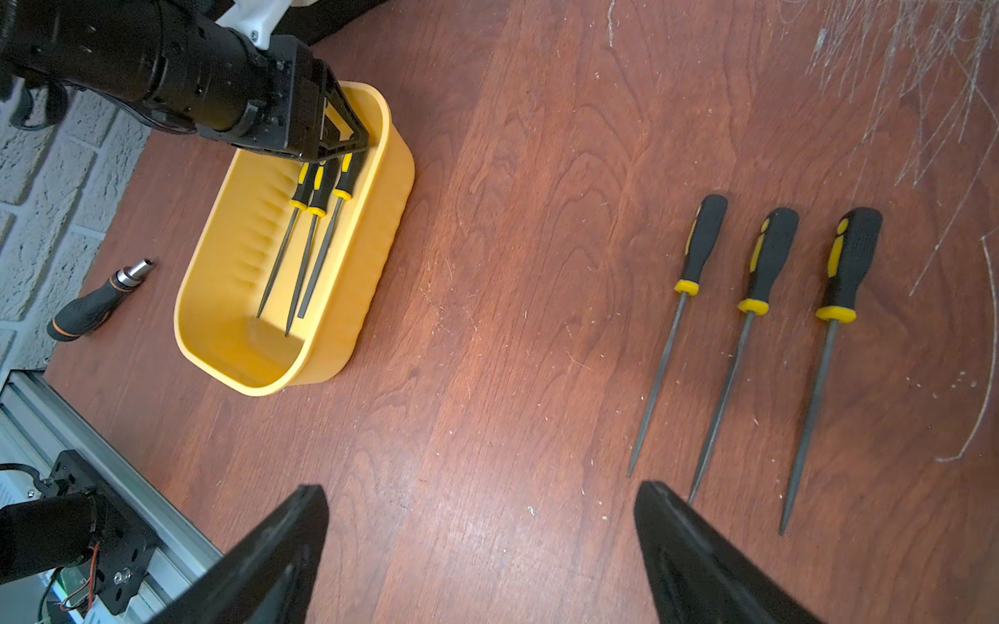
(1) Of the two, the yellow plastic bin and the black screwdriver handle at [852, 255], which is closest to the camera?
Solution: The black screwdriver handle
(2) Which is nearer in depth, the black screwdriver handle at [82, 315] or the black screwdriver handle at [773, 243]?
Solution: The black screwdriver handle at [773, 243]
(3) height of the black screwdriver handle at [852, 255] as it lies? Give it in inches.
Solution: Approximately 0.7 in
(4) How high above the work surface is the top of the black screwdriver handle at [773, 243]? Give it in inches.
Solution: Approximately 0.7 in
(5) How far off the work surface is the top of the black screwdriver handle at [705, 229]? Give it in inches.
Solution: Approximately 0.6 in
